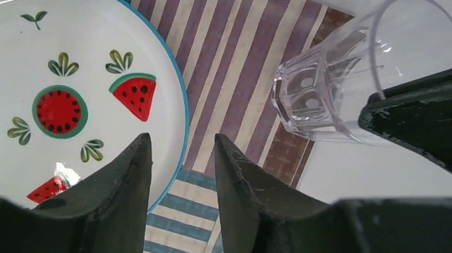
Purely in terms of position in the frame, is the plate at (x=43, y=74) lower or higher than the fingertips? higher
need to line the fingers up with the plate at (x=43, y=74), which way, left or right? left
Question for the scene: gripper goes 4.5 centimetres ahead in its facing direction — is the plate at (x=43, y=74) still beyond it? yes
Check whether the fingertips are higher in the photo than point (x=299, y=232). yes
